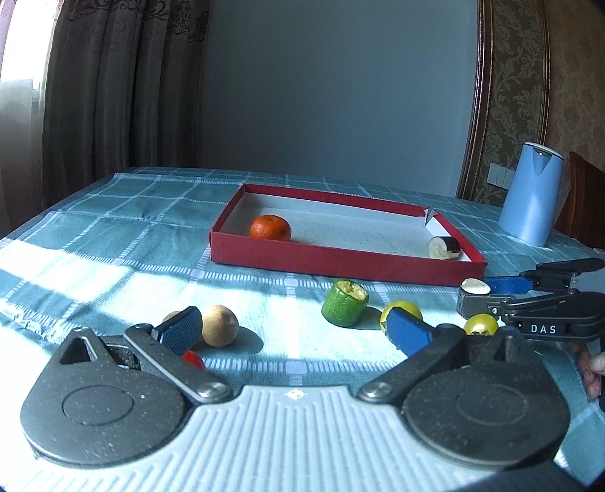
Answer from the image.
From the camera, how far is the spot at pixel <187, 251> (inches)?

Estimated at 11.4 in.

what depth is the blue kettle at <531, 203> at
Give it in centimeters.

47.0 cm from the camera.

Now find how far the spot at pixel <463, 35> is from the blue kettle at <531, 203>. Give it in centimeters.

Straight line: 92.6 cm.

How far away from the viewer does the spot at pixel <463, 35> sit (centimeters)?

That's 83.2 cm.

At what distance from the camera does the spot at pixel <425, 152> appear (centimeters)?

109.4 cm, roughly.

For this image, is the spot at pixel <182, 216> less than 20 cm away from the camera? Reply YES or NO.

NO

